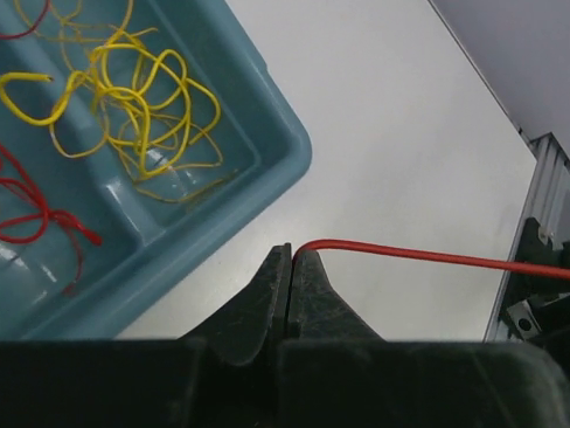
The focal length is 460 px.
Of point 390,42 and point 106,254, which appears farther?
point 390,42

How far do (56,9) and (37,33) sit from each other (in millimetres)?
30

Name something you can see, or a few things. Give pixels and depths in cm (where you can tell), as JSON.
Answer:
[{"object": "cable", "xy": [461, 260]}, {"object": "blue tray", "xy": [276, 168], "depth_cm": 33.6}]

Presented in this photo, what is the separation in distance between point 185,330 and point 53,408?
0.34m

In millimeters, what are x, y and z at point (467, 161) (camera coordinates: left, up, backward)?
(-268, 76, -652)

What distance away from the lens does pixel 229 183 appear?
366 mm

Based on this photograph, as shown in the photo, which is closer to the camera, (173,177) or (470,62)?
(173,177)

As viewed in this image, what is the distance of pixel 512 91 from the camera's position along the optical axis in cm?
79.6

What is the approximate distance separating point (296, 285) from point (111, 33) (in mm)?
339

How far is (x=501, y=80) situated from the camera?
0.79 metres

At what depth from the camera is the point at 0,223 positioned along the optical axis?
295 millimetres

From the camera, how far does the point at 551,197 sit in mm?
769

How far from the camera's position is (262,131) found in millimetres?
361

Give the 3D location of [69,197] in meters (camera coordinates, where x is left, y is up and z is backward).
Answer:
(0.145, 0.011, -0.315)

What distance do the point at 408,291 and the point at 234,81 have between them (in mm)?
310

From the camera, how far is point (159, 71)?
1.216 ft

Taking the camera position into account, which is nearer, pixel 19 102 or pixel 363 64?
pixel 19 102

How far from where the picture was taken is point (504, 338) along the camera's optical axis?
602mm
